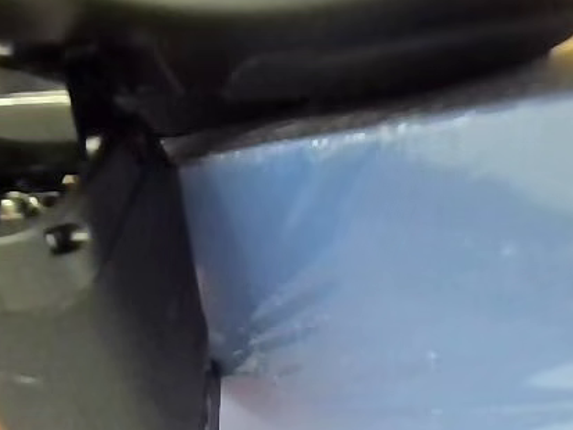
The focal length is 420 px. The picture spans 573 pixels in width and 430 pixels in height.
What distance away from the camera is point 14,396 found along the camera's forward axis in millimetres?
58

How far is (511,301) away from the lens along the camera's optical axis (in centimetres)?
6.4

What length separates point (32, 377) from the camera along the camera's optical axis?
0.184ft

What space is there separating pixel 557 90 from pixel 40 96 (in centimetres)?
5.9

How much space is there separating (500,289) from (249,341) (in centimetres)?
4.8

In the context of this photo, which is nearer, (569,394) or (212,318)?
(569,394)

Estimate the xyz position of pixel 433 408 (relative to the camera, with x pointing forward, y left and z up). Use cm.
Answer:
(7.9, -2.7, -3.6)

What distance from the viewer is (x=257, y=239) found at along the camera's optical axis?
74 millimetres

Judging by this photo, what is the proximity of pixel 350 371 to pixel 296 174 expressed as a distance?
0.137 feet

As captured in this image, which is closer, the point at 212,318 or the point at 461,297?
the point at 461,297

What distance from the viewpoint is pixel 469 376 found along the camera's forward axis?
7.3 cm

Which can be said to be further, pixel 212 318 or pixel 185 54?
pixel 212 318

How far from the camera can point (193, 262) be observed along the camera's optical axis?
0.244 feet

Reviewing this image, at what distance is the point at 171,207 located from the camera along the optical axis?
0.07 metres

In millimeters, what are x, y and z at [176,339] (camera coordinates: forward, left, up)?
(68, 18, -21)

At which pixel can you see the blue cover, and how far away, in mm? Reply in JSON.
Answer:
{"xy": [423, 323], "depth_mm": 71}

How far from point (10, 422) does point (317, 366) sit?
5.5 cm

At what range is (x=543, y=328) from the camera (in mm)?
64
